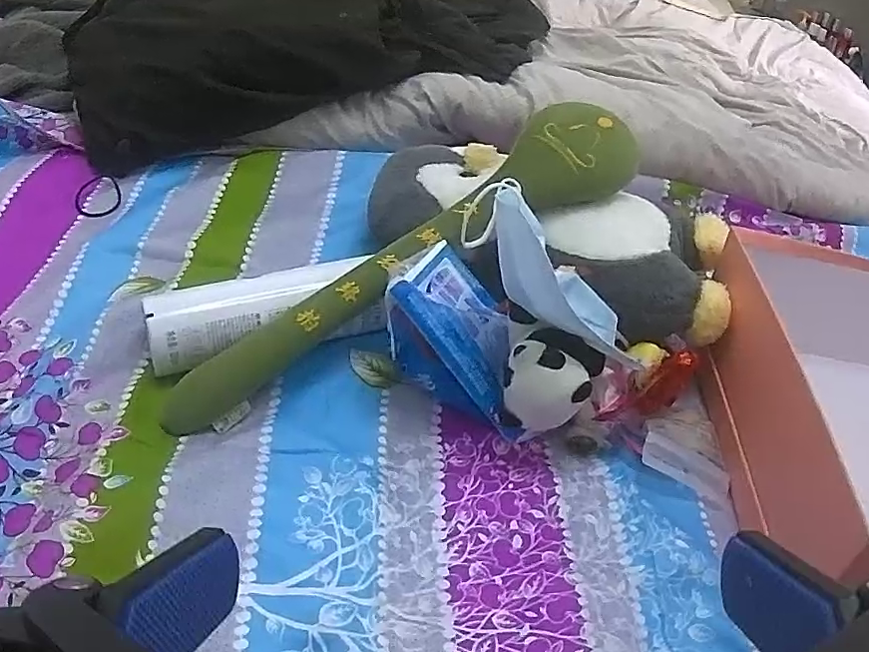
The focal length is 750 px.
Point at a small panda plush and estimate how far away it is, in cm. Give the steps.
Position in the image: (552, 369)
Edges: (515, 425), (560, 329)
Size in the image = sqrt((560 - 515)^2 + (425 - 329)^2) = 106 px
Physical size ≈ 7.1 cm
Depth = focal length * physical size / size in the image = 750 * 7.1 / 106 = 50.2 cm
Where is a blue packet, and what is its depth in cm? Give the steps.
Position in the image: (446, 325)
Edges: (420, 386), (507, 316)
Size in the image = sqrt((507 - 420)^2 + (386 - 316)^2) = 112 px
Physical size ≈ 8.1 cm
Depth = focal length * physical size / size in the image = 750 * 8.1 / 112 = 54.2 cm
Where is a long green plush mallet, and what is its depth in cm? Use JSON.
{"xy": [574, 153], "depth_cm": 60.4}
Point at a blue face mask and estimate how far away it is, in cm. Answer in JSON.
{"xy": [558, 297], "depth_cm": 48.4}
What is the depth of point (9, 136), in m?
0.703
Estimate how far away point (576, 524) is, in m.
0.488
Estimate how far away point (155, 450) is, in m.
0.470
